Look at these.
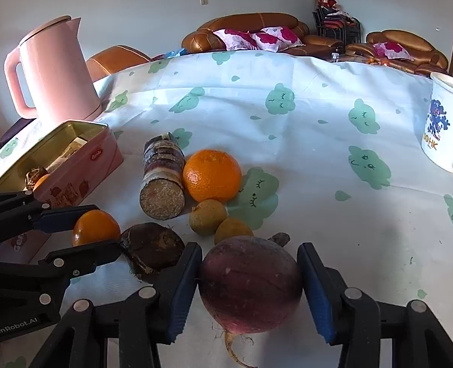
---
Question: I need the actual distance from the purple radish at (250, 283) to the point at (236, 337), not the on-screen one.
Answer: 5.2 cm

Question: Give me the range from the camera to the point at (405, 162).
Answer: About 19.4 cm from the camera.

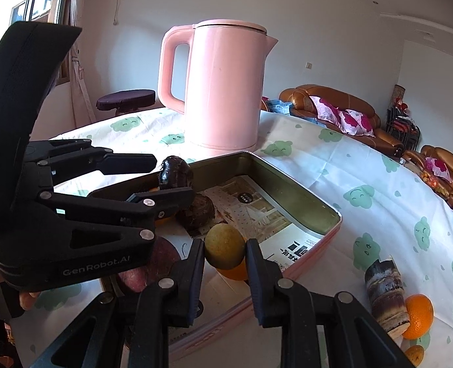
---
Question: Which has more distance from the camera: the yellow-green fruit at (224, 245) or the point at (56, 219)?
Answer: The yellow-green fruit at (224, 245) is deeper.

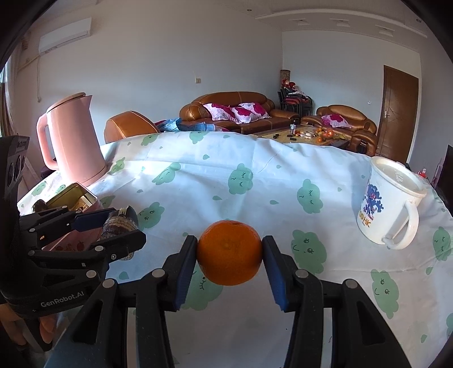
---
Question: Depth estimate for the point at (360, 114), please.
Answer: Roughly 241.0 cm from the viewpoint.

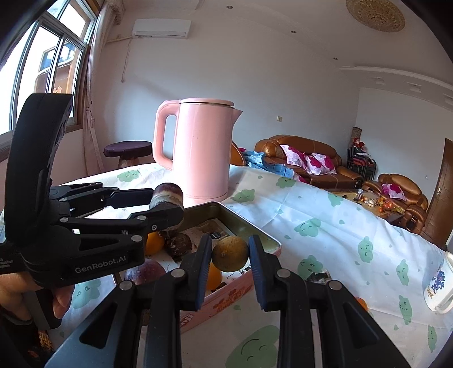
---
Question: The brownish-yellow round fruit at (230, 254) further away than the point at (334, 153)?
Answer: No.

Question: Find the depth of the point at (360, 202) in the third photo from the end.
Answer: It's 26.5 cm away.

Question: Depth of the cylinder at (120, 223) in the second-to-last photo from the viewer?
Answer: Around 13.7 cm.

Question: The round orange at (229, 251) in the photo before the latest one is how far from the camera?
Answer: 10.1 cm from the camera.

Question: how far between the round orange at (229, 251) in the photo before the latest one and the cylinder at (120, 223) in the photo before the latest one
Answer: It comes to 10.7 cm.

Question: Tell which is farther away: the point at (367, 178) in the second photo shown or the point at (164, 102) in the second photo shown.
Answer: the point at (164, 102) in the second photo shown

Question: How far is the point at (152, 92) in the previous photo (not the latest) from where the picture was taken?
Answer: About 203.0 cm.

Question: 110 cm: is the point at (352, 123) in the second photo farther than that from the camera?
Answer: Yes.

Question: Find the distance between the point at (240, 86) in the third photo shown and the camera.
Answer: Roughly 297.3 cm from the viewpoint.

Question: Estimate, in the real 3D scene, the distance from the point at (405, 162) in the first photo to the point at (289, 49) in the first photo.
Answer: It comes to 268.7 cm.

